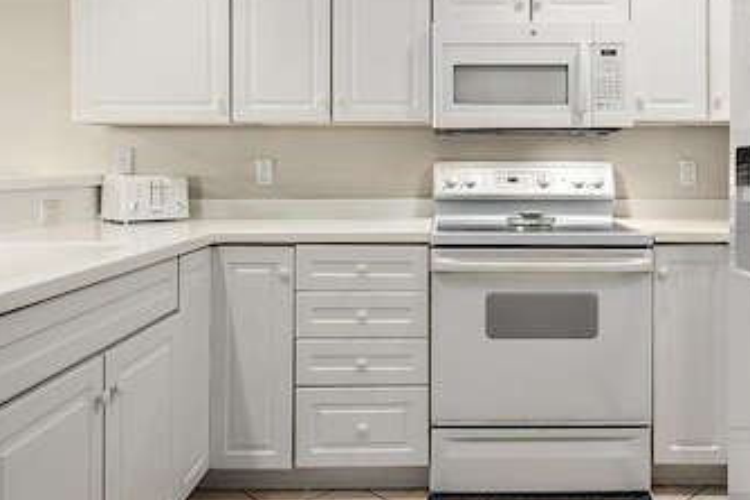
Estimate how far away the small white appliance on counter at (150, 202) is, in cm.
285.9
